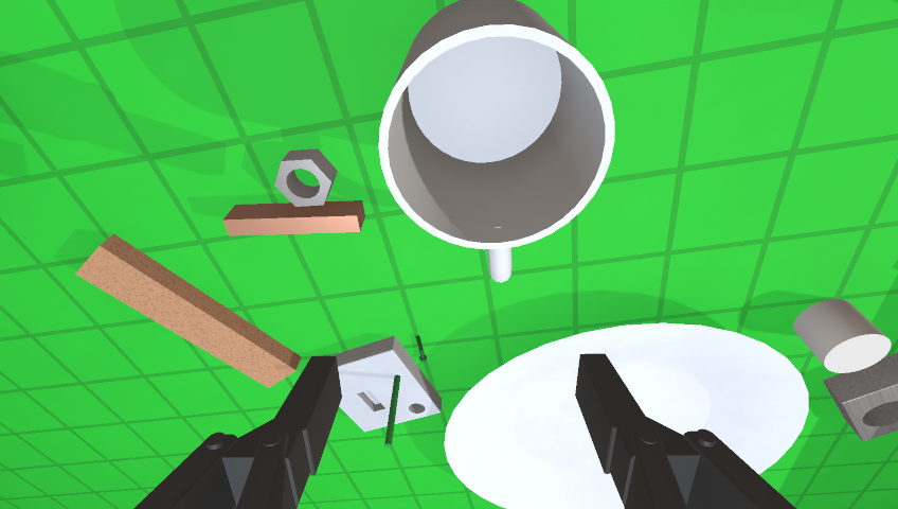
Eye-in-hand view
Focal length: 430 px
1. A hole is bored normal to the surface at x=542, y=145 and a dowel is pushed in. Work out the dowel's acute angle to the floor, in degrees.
around 0 deg
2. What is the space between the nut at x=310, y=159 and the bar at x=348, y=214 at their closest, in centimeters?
around 0.5 cm
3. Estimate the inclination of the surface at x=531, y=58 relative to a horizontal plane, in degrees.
around 0 deg
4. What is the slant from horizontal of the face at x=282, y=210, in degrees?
around 90 deg
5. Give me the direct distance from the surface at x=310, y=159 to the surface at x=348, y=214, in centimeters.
around 3.4 cm
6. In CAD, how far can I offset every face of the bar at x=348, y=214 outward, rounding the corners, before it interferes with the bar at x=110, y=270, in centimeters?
around 6.7 cm
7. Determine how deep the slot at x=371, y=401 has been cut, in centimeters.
around 0.6 cm
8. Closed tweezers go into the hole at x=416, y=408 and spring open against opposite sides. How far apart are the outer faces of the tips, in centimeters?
around 1.3 cm
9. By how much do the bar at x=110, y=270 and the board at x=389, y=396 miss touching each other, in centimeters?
around 0.9 cm
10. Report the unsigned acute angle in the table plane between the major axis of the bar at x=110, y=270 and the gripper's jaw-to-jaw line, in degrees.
around 51 deg
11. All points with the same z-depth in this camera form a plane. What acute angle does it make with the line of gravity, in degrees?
around 54 deg
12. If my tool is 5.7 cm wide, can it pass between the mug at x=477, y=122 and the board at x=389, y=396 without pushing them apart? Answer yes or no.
yes
